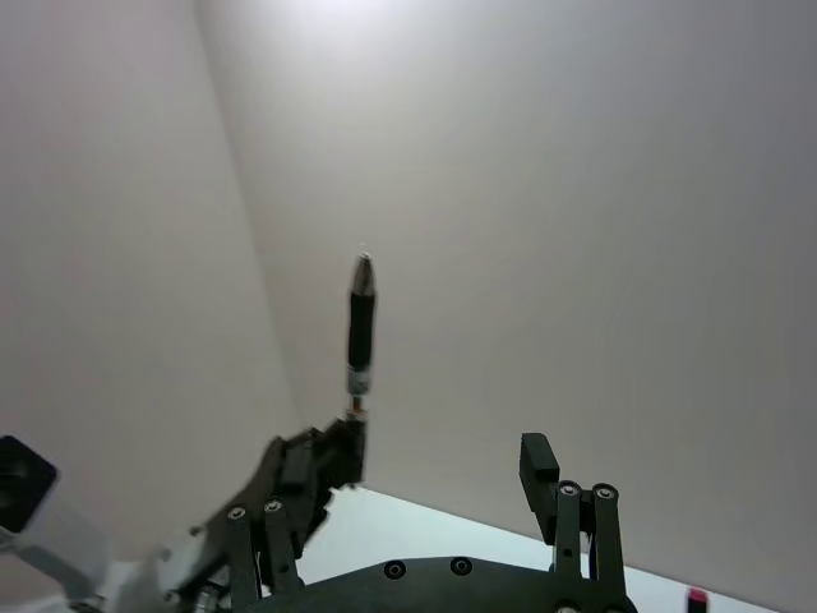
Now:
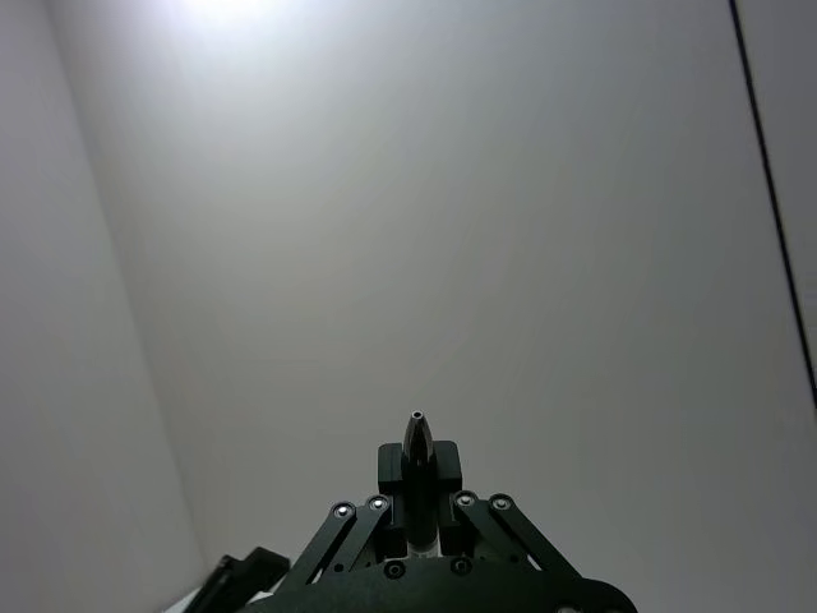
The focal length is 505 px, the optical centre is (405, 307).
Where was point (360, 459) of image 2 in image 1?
[443, 371]
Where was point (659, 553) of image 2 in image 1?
[722, 471]
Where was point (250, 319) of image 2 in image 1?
[349, 242]
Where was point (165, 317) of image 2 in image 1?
[277, 241]
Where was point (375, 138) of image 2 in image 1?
[467, 64]
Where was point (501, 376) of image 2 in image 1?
[577, 296]
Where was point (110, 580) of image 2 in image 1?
[234, 455]
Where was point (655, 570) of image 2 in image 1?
[717, 487]
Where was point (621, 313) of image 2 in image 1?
[701, 234]
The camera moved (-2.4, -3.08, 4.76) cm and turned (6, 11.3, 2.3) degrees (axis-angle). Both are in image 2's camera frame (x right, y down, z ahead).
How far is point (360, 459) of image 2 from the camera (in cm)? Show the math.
Same point in image 1: (443, 371)
Lens distortion: small
Corrected for the turn = (443, 371) rotated by (-6, -11.3, -2.3) degrees = (346, 427)
Disparity in y = 427 - 459 = -32 px
Pixels from centre = 427 - 307 = 120 px
Depth = (focal length * move down - pixels from centre * move ahead) / disparity = (505 * (-3.08) - 120 * 4.76) / (-32) = (-1555.4 - 571.2) / (-32) = -2126.6 / (-32) = 66.5 cm
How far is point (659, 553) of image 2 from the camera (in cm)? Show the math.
Same point in image 1: (722, 471)
Lens distortion: small
Corrected for the turn = (722, 471) rotated by (-6, -11.3, -2.3) degrees = (612, 502)
Disparity in y = 502 - 553 = -51 px
Pixels from centre = 502 - 307 = 195 px
Depth = (focal length * move down - pixels from centre * move ahead) / disparity = (505 * (-3.08) - 195 * 4.76) / (-51) = (-1555.4 - 928.2) / (-51) = -2483.6 / (-51) = 48.7 cm
